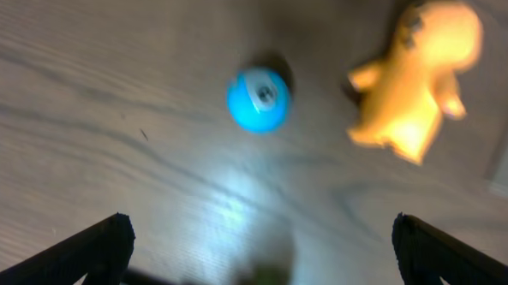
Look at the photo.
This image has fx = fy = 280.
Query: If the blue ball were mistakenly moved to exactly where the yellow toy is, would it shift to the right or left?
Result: Right
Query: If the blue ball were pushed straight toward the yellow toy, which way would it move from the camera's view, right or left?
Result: Right
